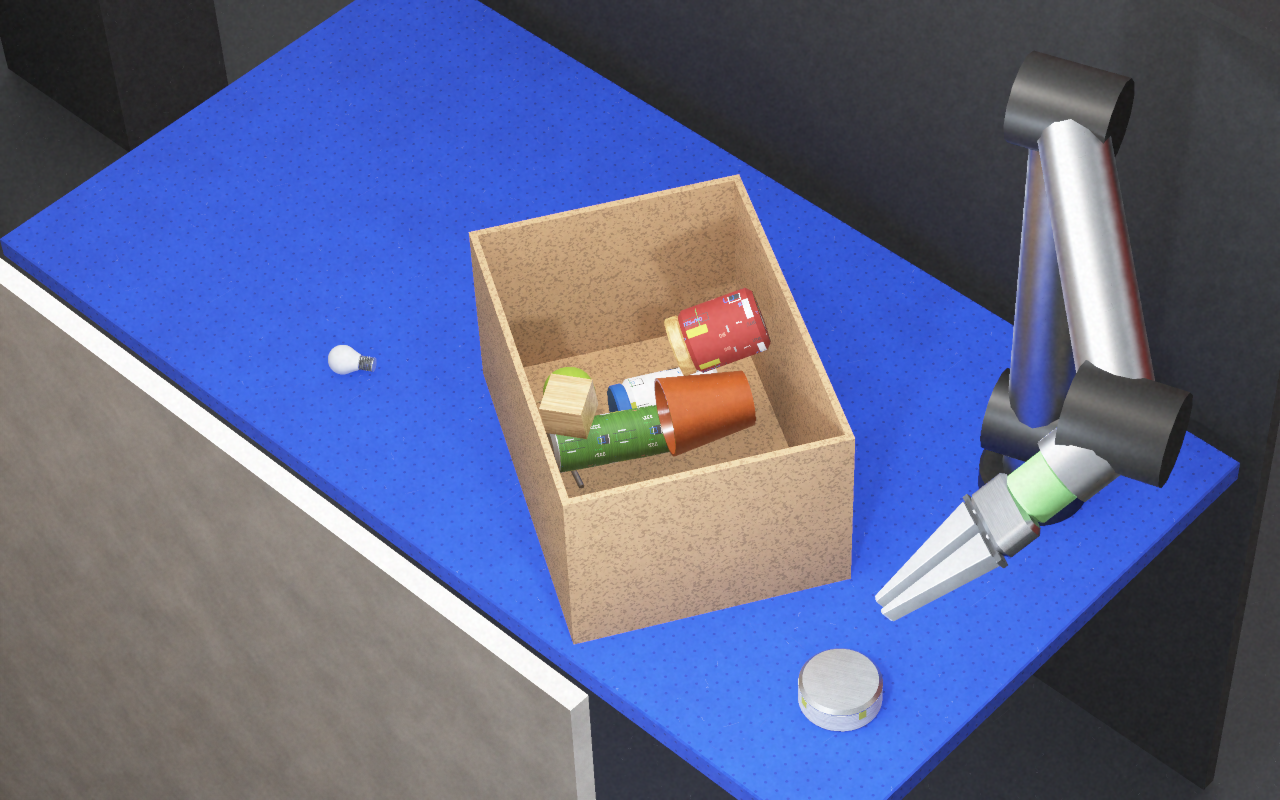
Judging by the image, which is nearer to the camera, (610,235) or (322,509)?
(322,509)

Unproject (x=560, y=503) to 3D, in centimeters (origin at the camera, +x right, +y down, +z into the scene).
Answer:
(-7.8, 10.2, 299.1)

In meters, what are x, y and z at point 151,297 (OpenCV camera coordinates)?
(-0.561, -0.118, 3.499)

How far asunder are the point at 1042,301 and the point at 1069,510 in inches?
11.99

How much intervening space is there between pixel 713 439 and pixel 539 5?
2.812 ft

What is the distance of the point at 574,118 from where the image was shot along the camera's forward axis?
3.682 meters

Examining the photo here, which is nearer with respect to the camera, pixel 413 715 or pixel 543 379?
pixel 413 715

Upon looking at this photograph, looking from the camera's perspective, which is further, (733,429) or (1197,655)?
(1197,655)

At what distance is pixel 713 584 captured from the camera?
10.272ft

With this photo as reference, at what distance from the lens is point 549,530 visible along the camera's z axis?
3.125 metres

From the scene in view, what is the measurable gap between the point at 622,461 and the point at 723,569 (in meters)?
0.238

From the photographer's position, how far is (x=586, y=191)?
141.55 inches

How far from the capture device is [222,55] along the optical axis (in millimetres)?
4638

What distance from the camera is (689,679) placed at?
310.5cm

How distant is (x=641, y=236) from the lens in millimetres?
3304

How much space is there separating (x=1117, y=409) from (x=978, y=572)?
0.650ft

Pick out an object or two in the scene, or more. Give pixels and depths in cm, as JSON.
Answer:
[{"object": "can", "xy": [840, 689], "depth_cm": 304.6}, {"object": "jar", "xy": [717, 332], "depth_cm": 312.7}]

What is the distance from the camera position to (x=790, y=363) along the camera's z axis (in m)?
3.206
